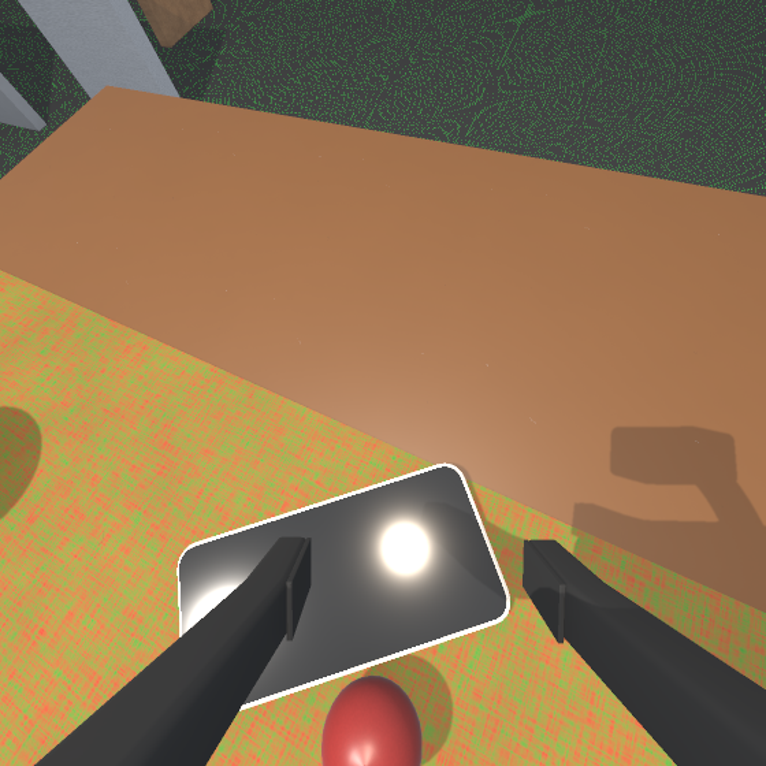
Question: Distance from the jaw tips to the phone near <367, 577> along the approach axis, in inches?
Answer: 2.6

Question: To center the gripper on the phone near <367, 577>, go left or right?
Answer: left

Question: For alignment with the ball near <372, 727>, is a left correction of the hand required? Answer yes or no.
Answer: yes

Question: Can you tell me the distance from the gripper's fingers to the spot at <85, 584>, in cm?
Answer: 20.1

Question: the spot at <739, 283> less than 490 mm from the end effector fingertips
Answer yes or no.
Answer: yes

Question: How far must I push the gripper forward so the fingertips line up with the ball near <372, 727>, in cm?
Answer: 1.9

